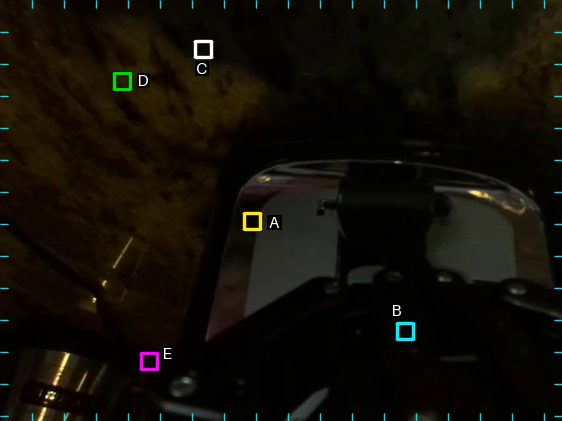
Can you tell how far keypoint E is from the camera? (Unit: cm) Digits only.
57.3

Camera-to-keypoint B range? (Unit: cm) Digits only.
9.4

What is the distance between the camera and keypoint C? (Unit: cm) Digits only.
20.7

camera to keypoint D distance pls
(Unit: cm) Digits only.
23.1

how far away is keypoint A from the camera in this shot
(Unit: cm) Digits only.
20.1

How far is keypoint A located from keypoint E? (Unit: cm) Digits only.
44.4

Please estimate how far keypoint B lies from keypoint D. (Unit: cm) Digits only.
19.7

